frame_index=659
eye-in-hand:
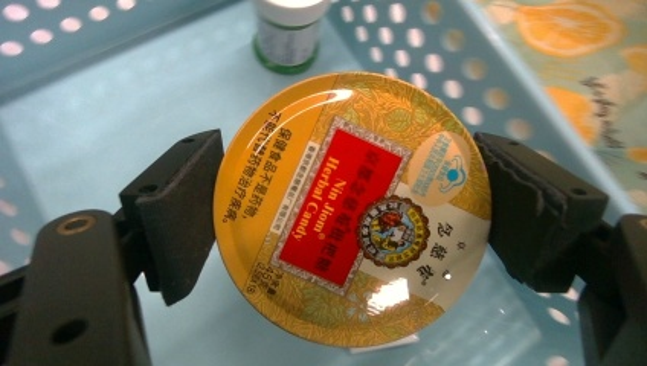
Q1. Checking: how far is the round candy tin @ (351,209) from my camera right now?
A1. 75mm

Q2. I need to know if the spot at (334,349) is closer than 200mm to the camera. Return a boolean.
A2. True

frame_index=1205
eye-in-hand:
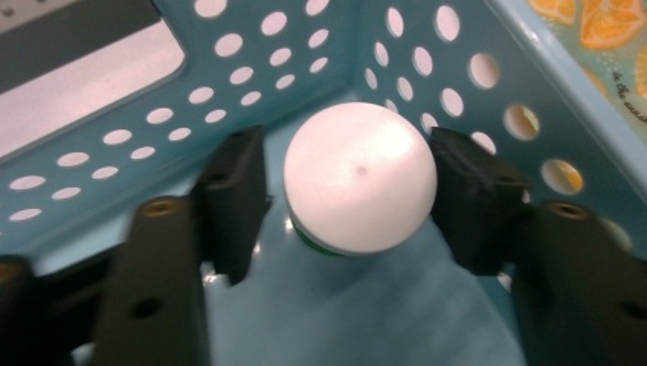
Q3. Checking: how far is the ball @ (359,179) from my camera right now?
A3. 80mm

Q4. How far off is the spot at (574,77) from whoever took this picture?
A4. 64mm

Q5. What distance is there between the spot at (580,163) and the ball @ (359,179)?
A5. 47mm

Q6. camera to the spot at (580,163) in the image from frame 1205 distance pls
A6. 69mm

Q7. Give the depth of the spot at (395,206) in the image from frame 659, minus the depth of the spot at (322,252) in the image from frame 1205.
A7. -57mm

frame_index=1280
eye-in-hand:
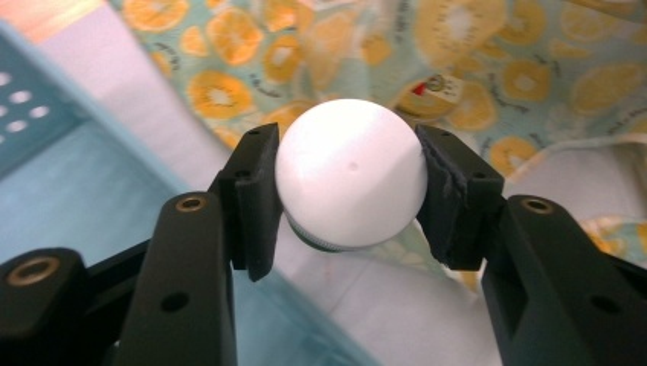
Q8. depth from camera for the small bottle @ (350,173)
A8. 78mm

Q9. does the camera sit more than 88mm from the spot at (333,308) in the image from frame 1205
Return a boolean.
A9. True

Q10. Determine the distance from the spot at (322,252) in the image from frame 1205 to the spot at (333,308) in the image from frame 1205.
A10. 22mm

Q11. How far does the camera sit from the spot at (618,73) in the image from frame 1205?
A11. 155mm

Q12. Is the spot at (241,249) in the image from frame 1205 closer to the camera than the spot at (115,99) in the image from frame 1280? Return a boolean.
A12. True

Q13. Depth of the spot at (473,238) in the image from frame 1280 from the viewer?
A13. 72mm

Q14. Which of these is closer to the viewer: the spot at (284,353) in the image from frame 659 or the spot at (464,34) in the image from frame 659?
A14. The spot at (464,34) in the image from frame 659

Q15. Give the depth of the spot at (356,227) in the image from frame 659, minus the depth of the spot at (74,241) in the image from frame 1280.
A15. -130mm

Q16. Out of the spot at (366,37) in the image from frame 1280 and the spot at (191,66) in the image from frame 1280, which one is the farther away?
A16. The spot at (191,66) in the image from frame 1280

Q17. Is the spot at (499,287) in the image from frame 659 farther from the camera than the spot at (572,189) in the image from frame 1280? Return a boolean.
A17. False

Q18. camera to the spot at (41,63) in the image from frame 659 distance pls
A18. 177mm

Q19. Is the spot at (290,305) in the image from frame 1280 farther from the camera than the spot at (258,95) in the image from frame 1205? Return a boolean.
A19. True

